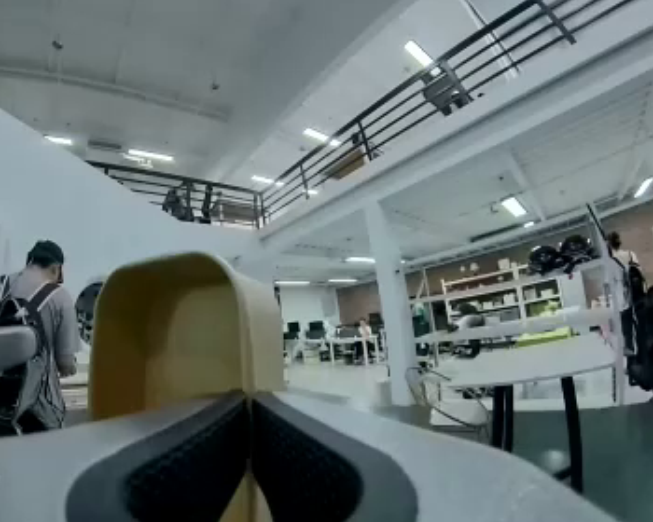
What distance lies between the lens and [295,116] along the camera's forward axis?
6006 mm

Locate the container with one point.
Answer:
(187, 340)

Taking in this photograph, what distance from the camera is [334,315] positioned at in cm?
871.4

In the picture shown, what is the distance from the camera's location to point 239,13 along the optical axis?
353.7 centimetres

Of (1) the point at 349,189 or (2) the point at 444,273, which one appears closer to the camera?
(1) the point at 349,189

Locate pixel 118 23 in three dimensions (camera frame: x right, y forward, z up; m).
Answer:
(-3.097, 2.904, 3.956)

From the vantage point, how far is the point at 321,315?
8484 mm

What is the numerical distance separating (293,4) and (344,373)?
269.32 inches

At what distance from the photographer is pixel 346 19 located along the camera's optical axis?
3427mm

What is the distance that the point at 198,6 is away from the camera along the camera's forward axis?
3195mm

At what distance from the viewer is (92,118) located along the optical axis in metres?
4.366

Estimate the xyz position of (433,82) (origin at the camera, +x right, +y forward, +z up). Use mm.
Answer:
(1272, 2880, 1932)

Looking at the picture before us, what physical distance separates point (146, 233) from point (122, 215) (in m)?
0.281

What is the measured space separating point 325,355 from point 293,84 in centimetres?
667.3

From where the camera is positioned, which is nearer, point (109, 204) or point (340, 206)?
point (109, 204)

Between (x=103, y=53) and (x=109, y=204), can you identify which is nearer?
(x=109, y=204)

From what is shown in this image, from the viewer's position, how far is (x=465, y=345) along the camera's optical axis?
6383 millimetres

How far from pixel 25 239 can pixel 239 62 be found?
15.657 feet
